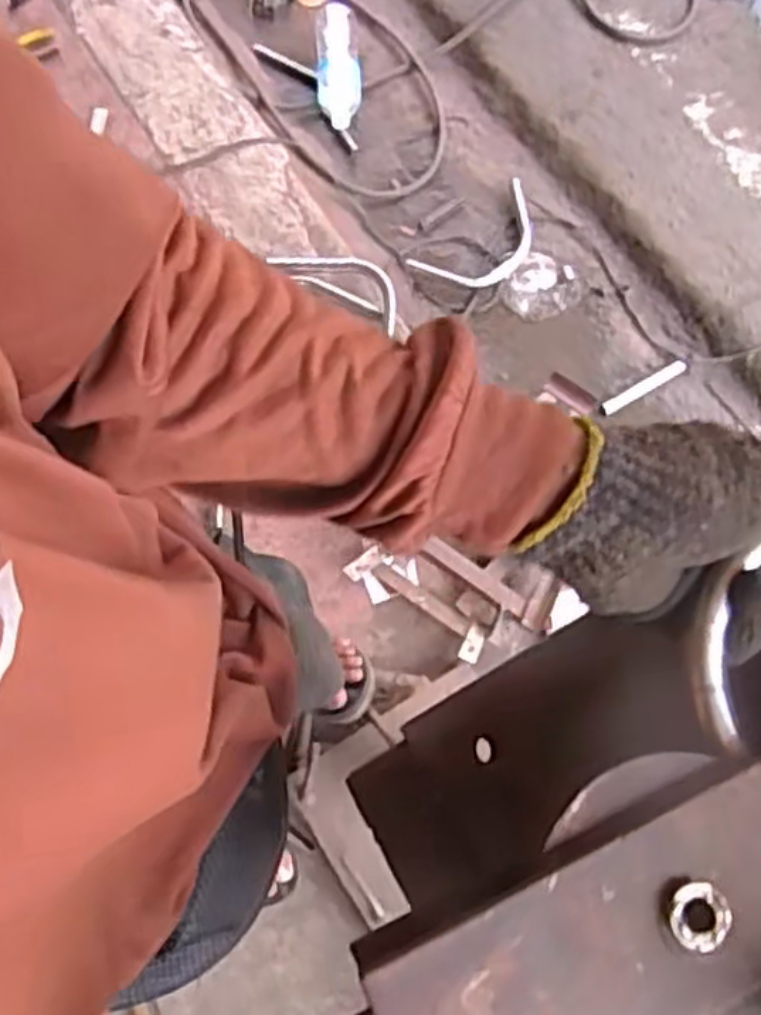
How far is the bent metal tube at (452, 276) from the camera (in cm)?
165.4
